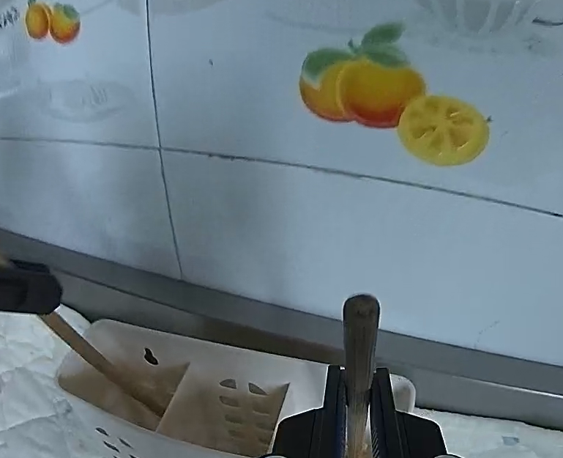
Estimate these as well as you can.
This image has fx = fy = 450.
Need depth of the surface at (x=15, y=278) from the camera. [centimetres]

16.2 cm.

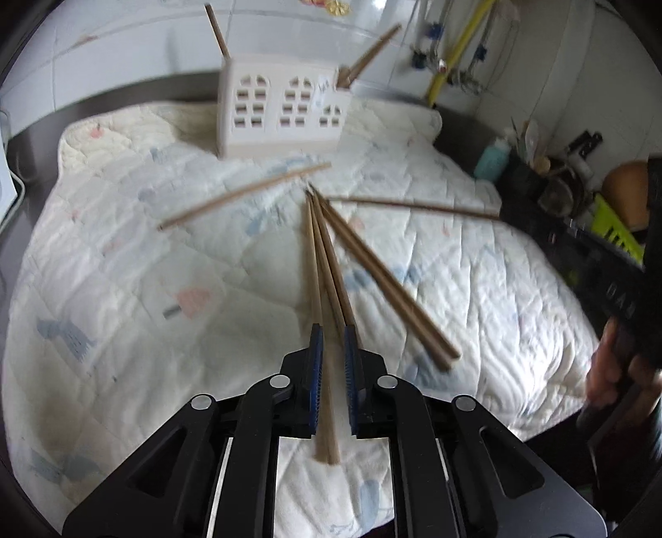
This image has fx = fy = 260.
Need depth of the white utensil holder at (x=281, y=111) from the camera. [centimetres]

28.1 cm.

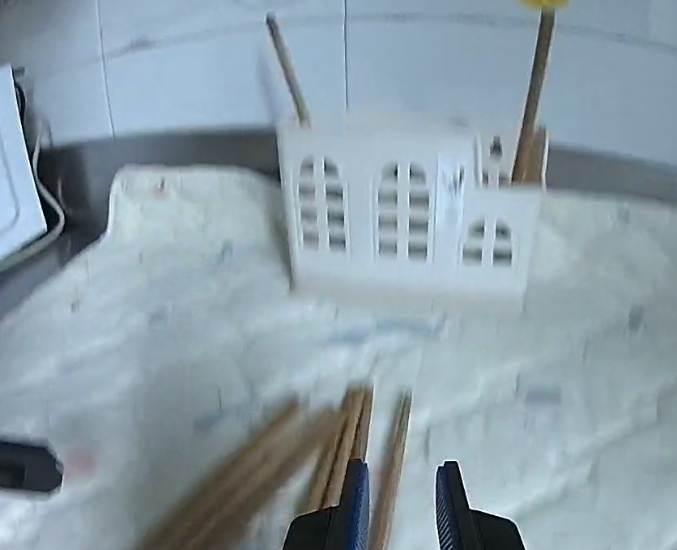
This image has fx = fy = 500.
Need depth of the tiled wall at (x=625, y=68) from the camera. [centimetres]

34.6 cm.

